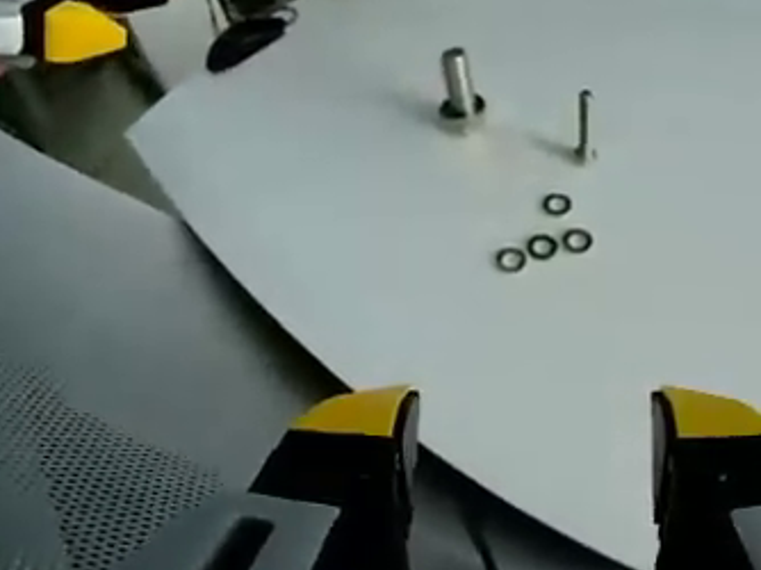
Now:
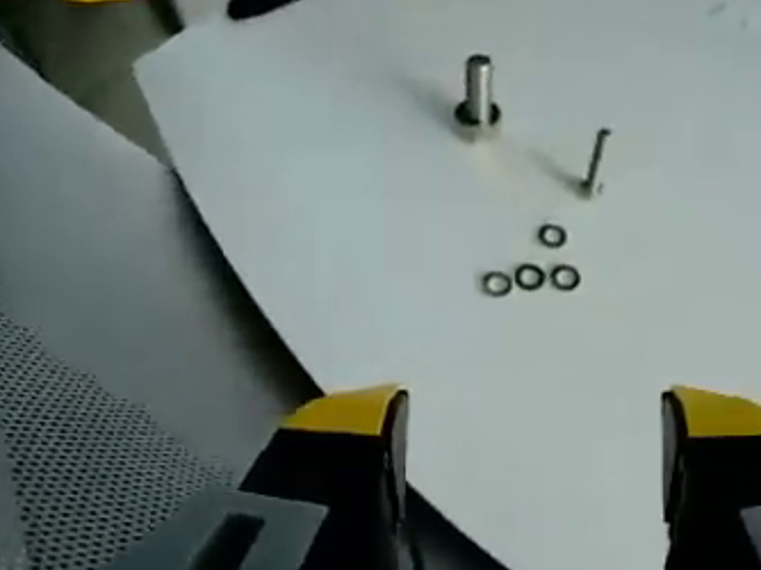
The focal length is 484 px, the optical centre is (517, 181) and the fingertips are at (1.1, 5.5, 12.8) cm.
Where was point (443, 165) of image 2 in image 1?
[435, 162]
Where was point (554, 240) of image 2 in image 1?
[559, 208]
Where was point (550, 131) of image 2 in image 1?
[536, 108]
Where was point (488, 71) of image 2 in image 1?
[464, 62]
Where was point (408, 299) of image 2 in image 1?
[424, 291]
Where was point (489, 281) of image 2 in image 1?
[502, 258]
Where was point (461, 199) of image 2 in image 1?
[460, 188]
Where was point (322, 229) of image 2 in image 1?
[331, 243]
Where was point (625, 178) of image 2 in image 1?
[618, 143]
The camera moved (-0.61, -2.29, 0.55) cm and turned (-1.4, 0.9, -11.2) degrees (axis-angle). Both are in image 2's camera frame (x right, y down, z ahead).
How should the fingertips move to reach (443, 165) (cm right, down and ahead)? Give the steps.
Same point in image 1: (435, 162)
Lens distortion: small
Without the rotation = (435, 162) rotated by (1.4, -0.9, 11.2) degrees = (433, 134)
Disparity in y = 134 - 165 = -31 px
Pixels from centre = 134 - 181 = -47 px
Depth = (focal length * move down - pixels from centre * move ahead) / disparity = (484 * (-2.29) - (-47) * 0.55) / (-31) = (-1108.36 - (-25.85)) / (-31) = -1082.51 / (-31) = 34.9 cm
Right of the camera = (x - centre x) * depth / focal length = (443 - 517) * 34.9 / 484 = -5.3 cm
Down from the camera = (y - centre y) * depth / focal length = (165 - 181) * 34.9 / 484 = -1.2 cm
Offset = (right, down, depth) - fingertips = (-5.3, -1.2, 34.9) - (1.1, 5.5, 12.8) = (-6.4, -6.7, 22.1) cm
Between the fingers? no
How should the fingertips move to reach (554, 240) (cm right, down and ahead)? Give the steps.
Same point in image 1: (559, 208)
Lens distortion: small
Without the rotation = (559, 208) rotated by (1.4, -0.9, 11.2) degrees = (546, 203)
Disparity in y = 203 - 240 = -37 px
Pixels from centre = 203 - 181 = 22 px
Depth = (focal length * move down - pixels from centre * move ahead) / disparity = (484 * (-2.29) - 22 * 0.55) / (-37) = (-1108.36 - 12.1) / (-37) = -1120.46 / (-37) = 30.3 cm
Right of the camera = (x - centre x) * depth / focal length = (554 - 517) * 30.3 / 484 = 2.3 cm
Down from the camera = (y - centre y) * depth / focal length = (240 - 181) * 30.3 / 484 = 3.7 cm
Offset = (right, down, depth) - fingertips = (2.3, 3.7, 30.3) - (1.1, 5.5, 12.8) = (1.2, -1.8, 17.5) cm
Between the fingers? no
